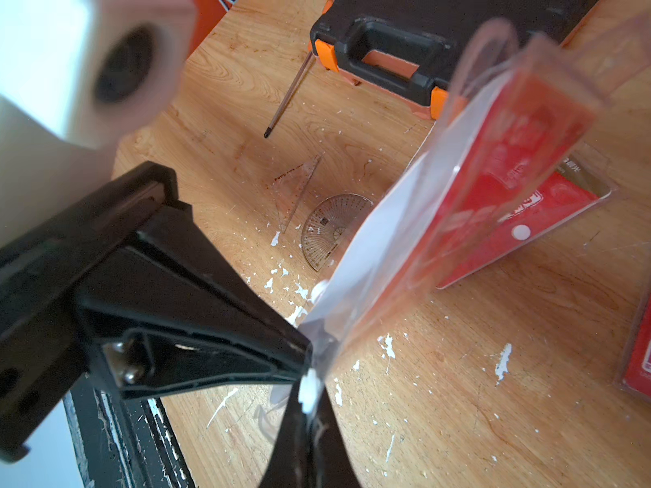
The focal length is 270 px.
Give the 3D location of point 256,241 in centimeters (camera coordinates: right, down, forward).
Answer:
(-9.2, -0.3, 35.6)

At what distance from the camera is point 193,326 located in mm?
89

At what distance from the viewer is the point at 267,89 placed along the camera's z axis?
45.1 cm

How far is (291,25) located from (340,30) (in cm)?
19.7

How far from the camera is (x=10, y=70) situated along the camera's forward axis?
0.05 m

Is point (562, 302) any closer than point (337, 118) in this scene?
Yes

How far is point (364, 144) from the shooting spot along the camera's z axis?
1.151 ft

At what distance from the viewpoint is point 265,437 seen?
0.901 feet

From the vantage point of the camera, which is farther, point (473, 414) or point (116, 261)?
point (473, 414)

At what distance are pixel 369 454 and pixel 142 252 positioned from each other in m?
0.24

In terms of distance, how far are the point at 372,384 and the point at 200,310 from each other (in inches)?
8.40

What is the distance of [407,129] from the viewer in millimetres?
338

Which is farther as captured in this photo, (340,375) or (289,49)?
(289,49)

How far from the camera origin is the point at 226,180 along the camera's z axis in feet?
1.35

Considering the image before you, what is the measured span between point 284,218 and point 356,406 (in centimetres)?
21.3

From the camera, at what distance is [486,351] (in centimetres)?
24.2

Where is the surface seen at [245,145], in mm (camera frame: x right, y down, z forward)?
(-127, -145, 423)

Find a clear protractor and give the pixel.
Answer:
[333, 230]
